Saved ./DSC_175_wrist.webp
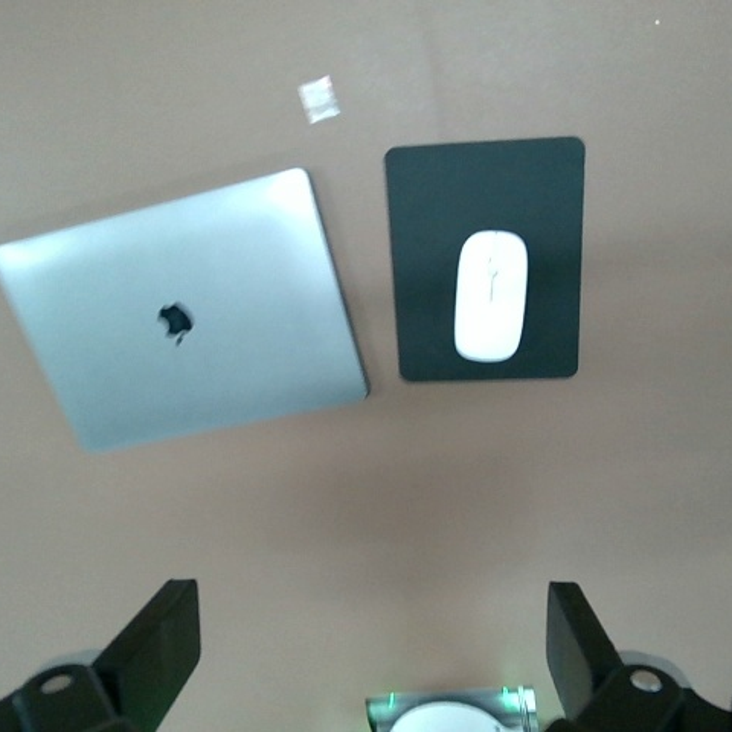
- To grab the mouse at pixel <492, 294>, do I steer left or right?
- Right
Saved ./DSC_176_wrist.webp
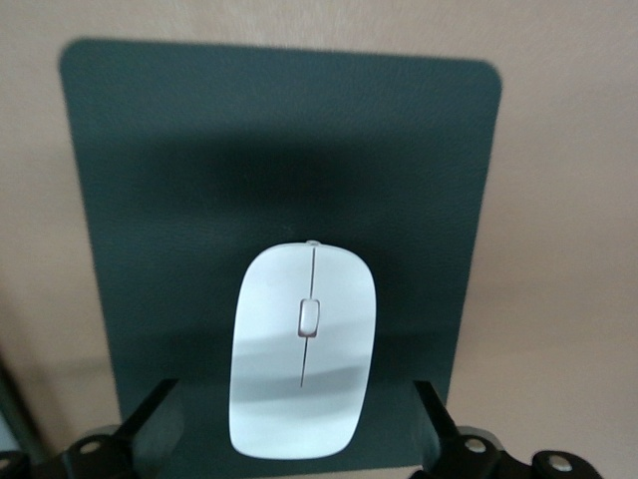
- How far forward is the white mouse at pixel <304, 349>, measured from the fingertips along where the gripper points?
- 1.2 centimeters
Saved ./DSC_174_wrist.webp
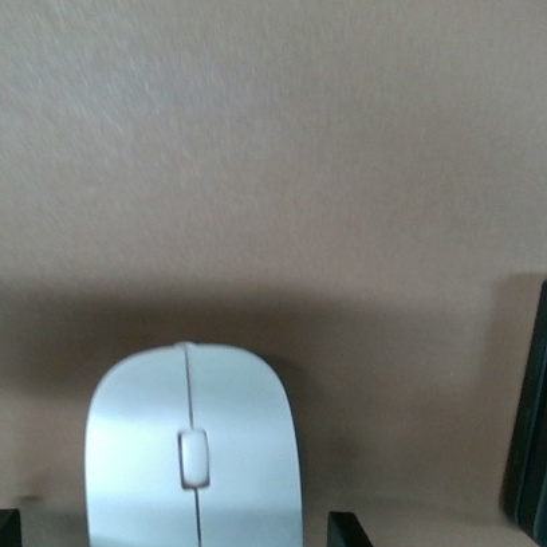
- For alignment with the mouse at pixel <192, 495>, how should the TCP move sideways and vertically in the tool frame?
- 0.6 centimeters to the right and 2.1 centimeters up
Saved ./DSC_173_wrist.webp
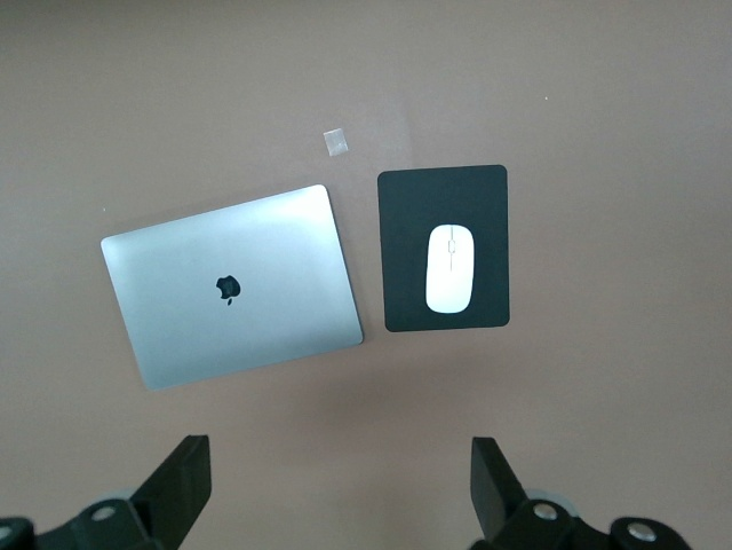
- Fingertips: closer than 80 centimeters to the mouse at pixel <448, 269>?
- Yes
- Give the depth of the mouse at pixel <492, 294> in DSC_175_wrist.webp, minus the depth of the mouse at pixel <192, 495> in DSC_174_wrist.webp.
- 37.7 centimeters
